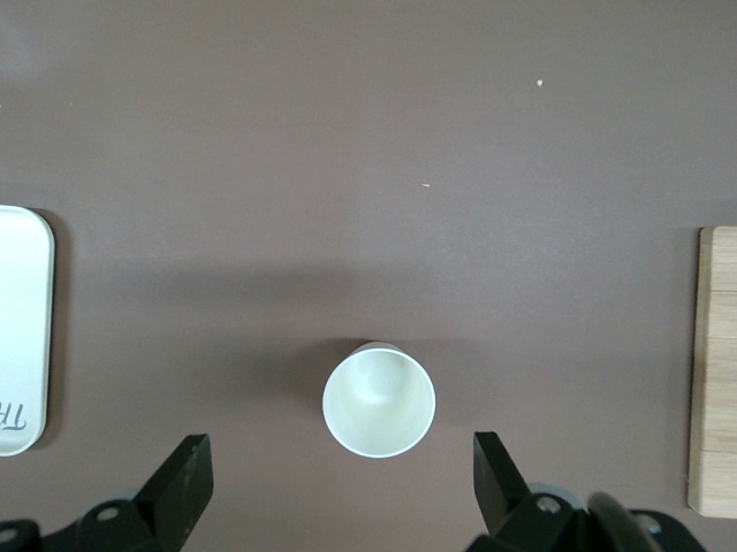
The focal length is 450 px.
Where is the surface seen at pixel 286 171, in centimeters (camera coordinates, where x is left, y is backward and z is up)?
(7.3, -38.1, 9.1)

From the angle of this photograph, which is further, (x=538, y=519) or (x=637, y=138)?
(x=637, y=138)

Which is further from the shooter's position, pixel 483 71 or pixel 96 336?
pixel 96 336

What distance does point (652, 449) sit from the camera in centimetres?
37.4

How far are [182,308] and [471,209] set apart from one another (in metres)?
0.264

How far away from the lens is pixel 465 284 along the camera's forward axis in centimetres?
37.7

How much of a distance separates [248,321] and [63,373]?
17.7cm

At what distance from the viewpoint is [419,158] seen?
375mm

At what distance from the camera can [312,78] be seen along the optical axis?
37.7 cm

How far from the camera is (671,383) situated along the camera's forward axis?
37.1cm

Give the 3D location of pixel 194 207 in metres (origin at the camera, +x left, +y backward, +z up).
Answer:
(0.154, -0.386, 0.061)

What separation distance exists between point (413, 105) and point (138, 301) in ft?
0.964

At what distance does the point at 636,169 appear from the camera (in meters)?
0.366

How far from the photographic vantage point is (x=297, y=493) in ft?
1.282

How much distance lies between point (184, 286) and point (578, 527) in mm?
361

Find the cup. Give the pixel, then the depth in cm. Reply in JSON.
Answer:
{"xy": [380, 403], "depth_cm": 38.0}

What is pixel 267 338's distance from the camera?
38.7 cm

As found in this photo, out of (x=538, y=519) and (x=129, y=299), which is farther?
(x=129, y=299)
